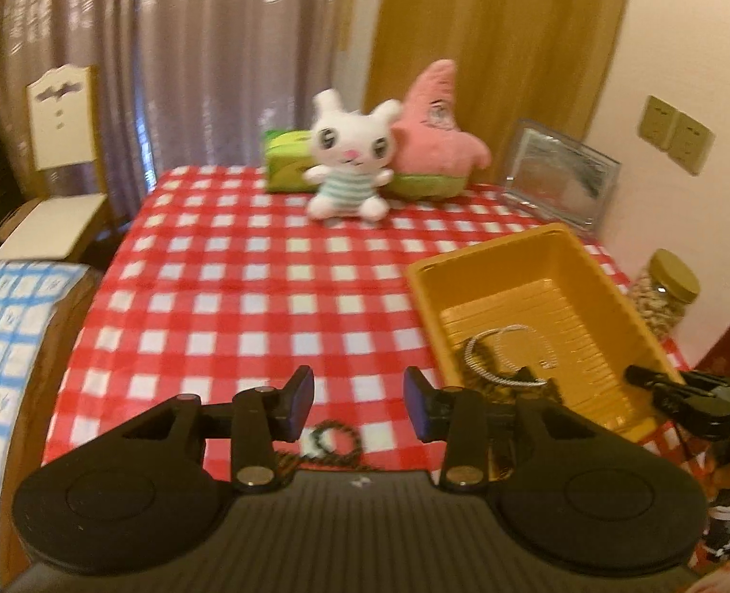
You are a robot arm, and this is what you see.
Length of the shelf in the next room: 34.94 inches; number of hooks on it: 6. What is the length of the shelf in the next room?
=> The shelf in the next room is 34.94 inches long.
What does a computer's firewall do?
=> A firewall monitors network traffic and blocks connections that its rules don't allow.
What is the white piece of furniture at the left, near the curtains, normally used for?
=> Sitting on
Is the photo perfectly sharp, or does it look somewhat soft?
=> The photo looks somewhat soft, with fine details slightly blurred.
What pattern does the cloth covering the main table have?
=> It has a red and white checked pattern.
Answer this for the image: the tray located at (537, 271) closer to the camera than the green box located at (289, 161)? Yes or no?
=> yes
